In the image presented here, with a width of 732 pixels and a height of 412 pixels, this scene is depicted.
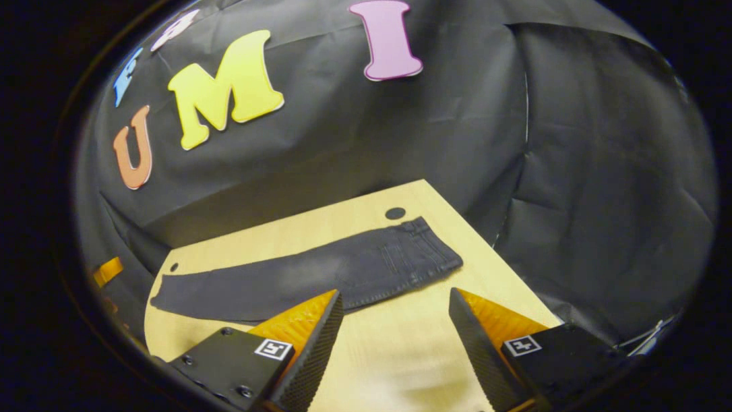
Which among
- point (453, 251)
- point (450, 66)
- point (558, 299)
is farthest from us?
point (558, 299)

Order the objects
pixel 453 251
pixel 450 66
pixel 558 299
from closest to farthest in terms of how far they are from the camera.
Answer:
pixel 453 251 < pixel 450 66 < pixel 558 299

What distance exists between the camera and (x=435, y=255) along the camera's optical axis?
0.378 m

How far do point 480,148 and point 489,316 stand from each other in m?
0.734

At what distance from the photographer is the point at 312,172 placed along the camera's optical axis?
0.597 m

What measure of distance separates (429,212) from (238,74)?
0.683m

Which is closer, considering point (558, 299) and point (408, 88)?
point (408, 88)

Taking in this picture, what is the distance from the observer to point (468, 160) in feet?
2.247

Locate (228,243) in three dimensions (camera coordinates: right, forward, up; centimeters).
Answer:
(-47.5, 62.1, -14.3)

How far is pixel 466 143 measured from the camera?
2.128 feet

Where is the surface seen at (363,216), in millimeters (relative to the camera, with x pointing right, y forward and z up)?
(-7, 603, -32)

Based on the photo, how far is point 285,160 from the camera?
0.555 metres

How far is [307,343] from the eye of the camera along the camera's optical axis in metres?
0.077

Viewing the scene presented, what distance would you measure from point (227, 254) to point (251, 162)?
1.079 feet

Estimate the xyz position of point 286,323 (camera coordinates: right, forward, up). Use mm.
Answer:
(-45, 96, -71)

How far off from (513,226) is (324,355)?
1.011m

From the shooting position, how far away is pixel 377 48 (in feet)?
1.414

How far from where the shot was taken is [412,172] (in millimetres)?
673

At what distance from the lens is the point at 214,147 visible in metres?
0.483

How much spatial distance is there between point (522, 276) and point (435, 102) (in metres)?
1.027

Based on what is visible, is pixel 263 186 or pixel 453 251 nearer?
pixel 453 251

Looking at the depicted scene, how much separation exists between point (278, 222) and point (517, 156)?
3.051ft
